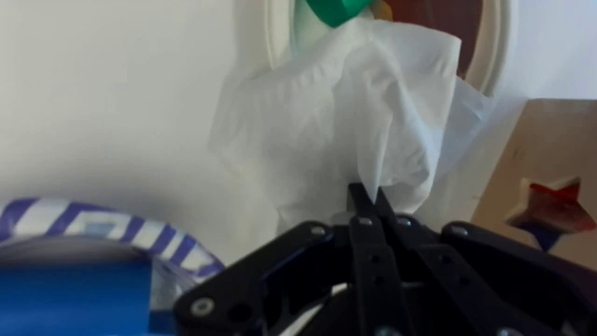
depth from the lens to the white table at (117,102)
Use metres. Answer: about 0.145 metres
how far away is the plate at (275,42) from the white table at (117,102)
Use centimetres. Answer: about 7.4 centimetres
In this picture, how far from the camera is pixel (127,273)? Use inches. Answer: about 5.5 inches
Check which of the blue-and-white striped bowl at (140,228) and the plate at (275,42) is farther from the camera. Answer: the plate
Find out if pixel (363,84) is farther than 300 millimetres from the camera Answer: no
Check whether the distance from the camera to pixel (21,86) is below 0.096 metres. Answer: no
